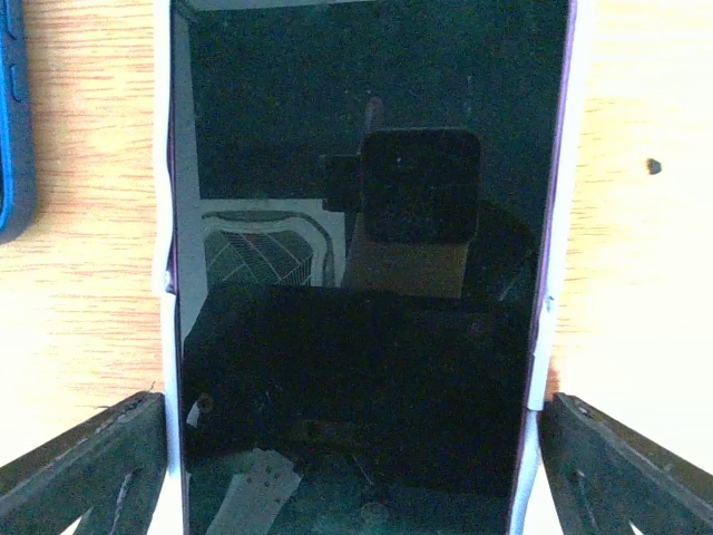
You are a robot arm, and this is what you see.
* **distance camera to the surface at (28, 155):** 9.2 cm.
* **the bench located at (635, 279) z distance from camera:** 9.2 cm.
* **sensor-to-dark-screened phone located at (362, 223) distance:** 8.3 cm.
* **the surface at (62, 204) depth from viewpoint:** 9.8 cm.
* **the surface at (251, 21) z distance from camera:** 8.0 cm.
* **depth at the surface at (242, 41):** 8.0 cm.
* **distance camera to the surface at (697, 174):** 8.7 cm.
